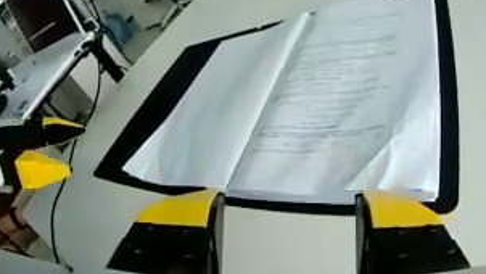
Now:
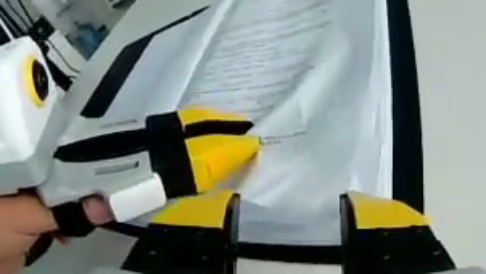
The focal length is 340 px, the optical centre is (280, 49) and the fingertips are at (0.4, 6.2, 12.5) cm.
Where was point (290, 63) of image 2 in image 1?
[364, 79]
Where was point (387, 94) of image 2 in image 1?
[437, 114]
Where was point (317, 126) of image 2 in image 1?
[388, 134]
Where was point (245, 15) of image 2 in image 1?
[320, 36]
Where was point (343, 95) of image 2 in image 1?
[407, 109]
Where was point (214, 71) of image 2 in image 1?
[298, 79]
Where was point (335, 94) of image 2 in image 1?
[401, 107]
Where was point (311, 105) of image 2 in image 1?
[383, 113]
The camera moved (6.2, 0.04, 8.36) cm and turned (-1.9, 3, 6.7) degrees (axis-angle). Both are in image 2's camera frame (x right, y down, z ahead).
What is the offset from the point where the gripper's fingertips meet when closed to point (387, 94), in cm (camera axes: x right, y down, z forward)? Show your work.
Same point in image 1: (437, 114)
Lens distortion: too large to triangulate
Estimated depth ~ 18.4 cm
Right of the camera ~ 6.0 cm
Down from the camera ~ 2.5 cm
Offset = (right, down, depth) - fingertips = (6.0, 2.5, 18.4) - (0.4, 6.2, 12.5) = (5.6, -3.7, 5.9) cm
Would the fingertips close on that exact spot? no
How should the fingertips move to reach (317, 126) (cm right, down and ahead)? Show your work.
Same point in image 1: (388, 134)
Lens distortion: too large to triangulate
Estimated depth ~ 18.7 cm
Right of the camera = (x - centre x) * depth / focal length = (317 - 280) * 18.7 / 340 = 2.0 cm
Down from the camera = (y - centre y) * depth / focal length = (126 - 49) * 18.7 / 340 = 4.2 cm
Offset = (right, down, depth) - fingertips = (2.0, 4.2, 18.7) - (0.4, 6.2, 12.5) = (1.6, -2.0, 6.2) cm
Would the fingertips close on that exact spot? no
